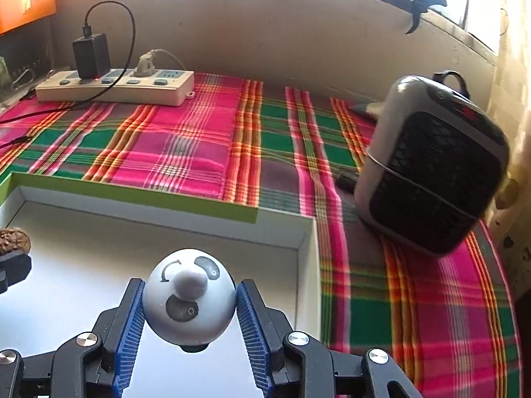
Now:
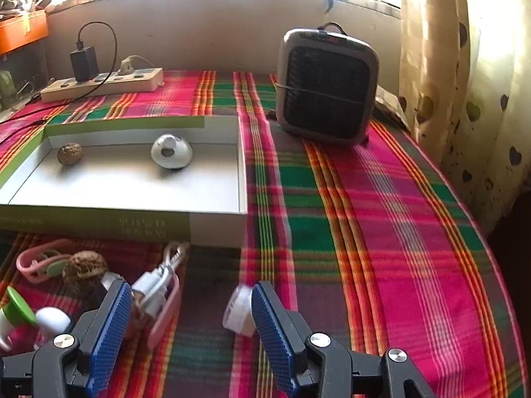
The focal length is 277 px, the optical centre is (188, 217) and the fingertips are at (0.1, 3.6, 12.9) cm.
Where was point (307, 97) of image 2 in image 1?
[408, 189]
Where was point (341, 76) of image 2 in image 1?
[460, 172]
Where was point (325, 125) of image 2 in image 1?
[418, 231]
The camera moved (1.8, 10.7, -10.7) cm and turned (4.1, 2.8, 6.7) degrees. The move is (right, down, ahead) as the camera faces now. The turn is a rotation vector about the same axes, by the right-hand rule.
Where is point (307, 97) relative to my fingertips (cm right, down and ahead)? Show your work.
In image 1: (408, 189)
Lens distortion: too large to triangulate
Estimated depth ≈ 26.8 cm
Right of the camera ≈ 13.2 cm
Down from the camera ≈ -13.3 cm
Offset = (right, down, depth) − fingertips = (13.2, -13.3, 26.8) − (0.1, 3.6, 12.9) = (13.1, -16.9, 13.9) cm
Between the fingers? no
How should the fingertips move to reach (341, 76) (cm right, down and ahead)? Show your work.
In image 1: (460, 172)
Lens distortion: too large to triangulate
Estimated depth ≈ 23.5 cm
Right of the camera ≈ 16.2 cm
Down from the camera ≈ -15.0 cm
Offset = (right, down, depth) − fingertips = (16.2, -15.0, 23.5) − (0.1, 3.6, 12.9) = (16.1, -18.6, 10.6) cm
Between the fingers? no
